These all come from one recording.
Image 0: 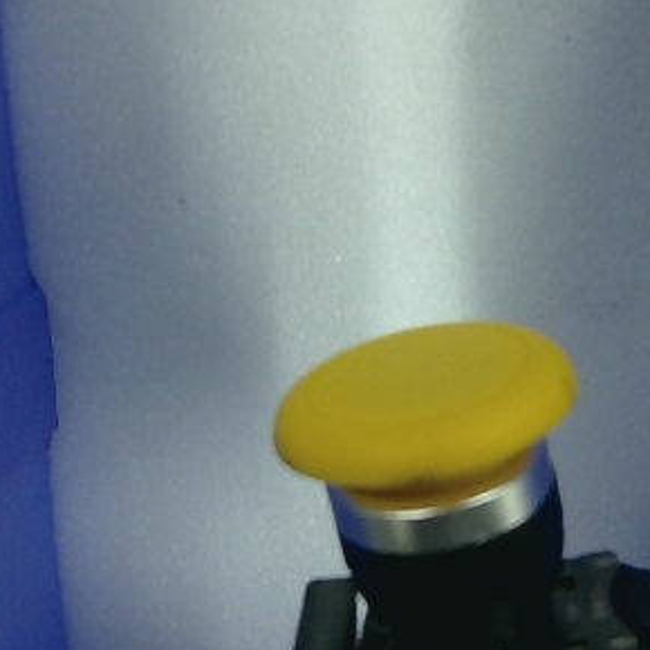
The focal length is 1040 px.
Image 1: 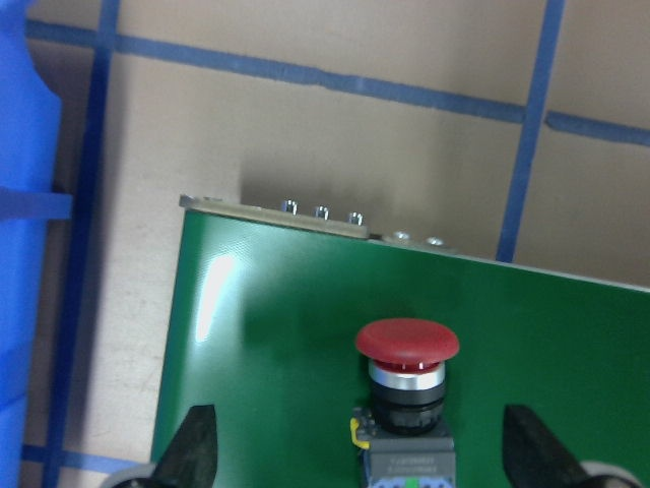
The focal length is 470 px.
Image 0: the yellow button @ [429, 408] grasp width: 4.1cm
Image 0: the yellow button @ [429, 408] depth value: 13.6cm
